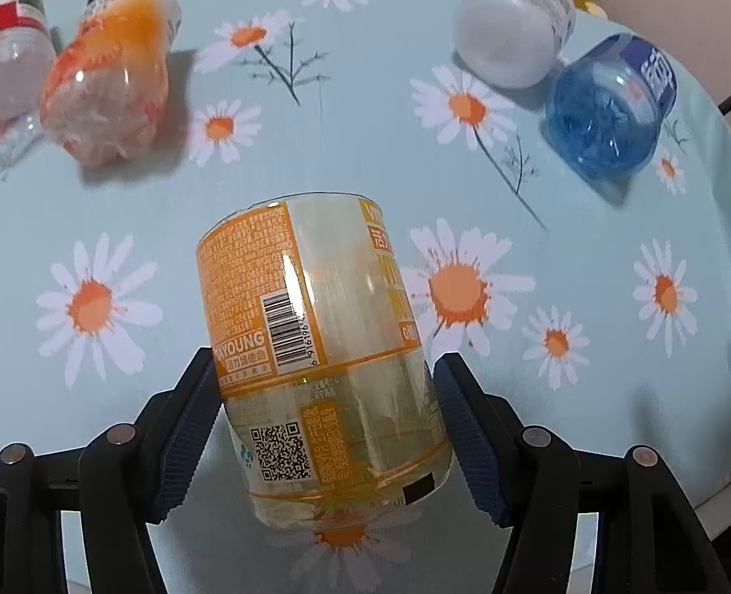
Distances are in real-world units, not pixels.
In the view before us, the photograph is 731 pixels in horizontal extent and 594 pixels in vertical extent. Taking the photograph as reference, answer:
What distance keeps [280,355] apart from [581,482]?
0.236 ft

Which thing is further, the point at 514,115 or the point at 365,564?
the point at 514,115

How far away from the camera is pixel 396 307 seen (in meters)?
0.10

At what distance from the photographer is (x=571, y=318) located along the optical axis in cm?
16.6

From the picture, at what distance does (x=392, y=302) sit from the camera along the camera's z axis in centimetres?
9.8

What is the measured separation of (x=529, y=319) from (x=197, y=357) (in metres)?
0.13

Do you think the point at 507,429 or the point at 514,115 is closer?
the point at 507,429

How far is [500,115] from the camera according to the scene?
0.19 metres

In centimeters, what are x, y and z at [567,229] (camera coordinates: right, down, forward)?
(10.2, -3.1, 17.9)

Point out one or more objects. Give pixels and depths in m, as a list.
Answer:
- orange label (328, 358): 0.086 m

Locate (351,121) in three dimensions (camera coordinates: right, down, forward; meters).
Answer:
(-0.006, -0.084, 0.178)

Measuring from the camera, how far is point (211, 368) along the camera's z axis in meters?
0.10

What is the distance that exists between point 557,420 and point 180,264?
0.17 meters

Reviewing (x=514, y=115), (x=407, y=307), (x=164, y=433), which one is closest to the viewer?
(x=164, y=433)

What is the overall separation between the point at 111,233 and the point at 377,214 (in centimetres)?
12.0

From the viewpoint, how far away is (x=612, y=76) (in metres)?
0.14

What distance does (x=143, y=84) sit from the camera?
12.2 centimetres

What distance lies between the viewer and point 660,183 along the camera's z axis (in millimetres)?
204
